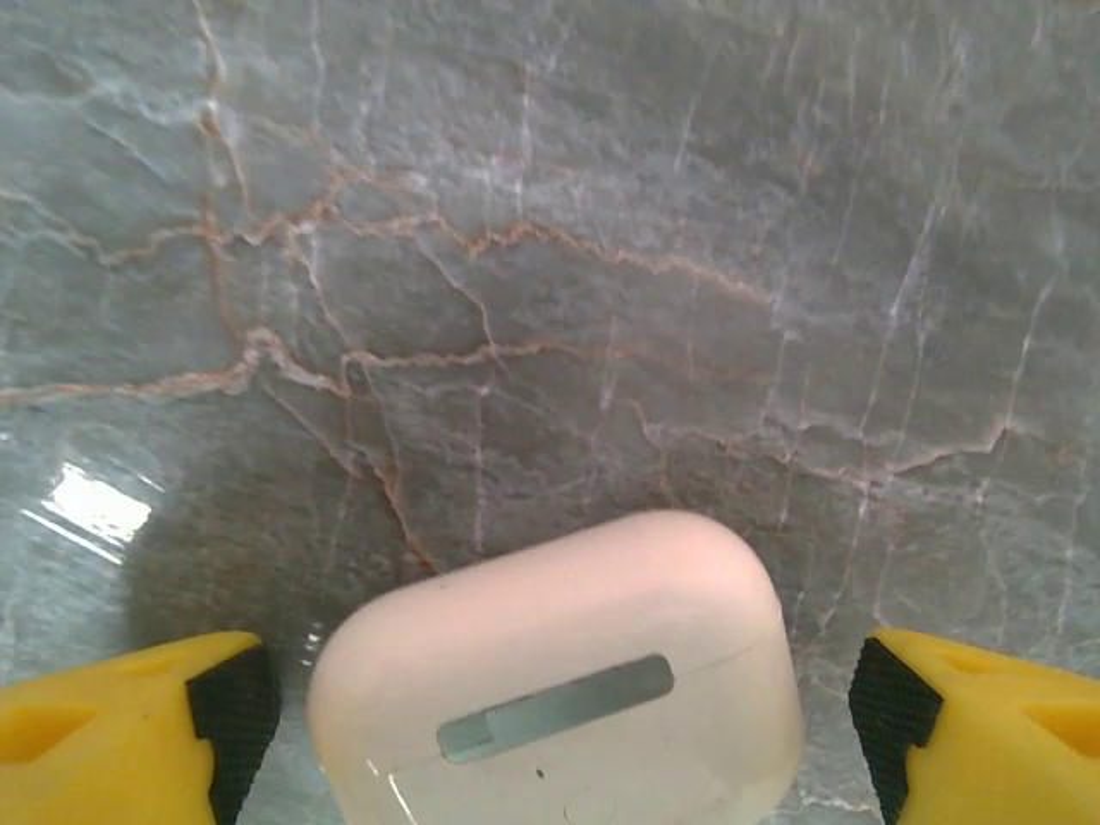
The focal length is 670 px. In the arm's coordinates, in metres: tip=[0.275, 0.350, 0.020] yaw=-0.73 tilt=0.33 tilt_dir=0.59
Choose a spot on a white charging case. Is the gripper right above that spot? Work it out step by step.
White charging case: at (593, 678)
Going straight down, the gripper lands at: (559, 659)
Offset right in the picture ≈ 0.003 m
Offset up in the picture ≈ 0.005 m (as if seen from straight overhead; perspective puts the point's pixel below the landing spot)
Picture right, in the arm's axes = (cos(yaw), sin(yaw)) = (cos(-0.73), sin(-0.73)) = (0.745, -0.667)
Picture up, in the arm's axes = (-sin(yaw), cos(yaw)) = (0.667, 0.745)
Move = offset right × picture right + offset up × picture up = 0.003 × (0.745, -0.667) + 0.005 × (0.667, 0.745) = (0.006, 0.002) m
Goal = tip + move = (0.275, 0.350) + (0.006, 0.002) = (0.281, 0.352) m
Distance to move = √(0.006² + 0.002²) = 0.006 m
Lined up (within 0.02 m)? 0.006 < 0.02, so yes
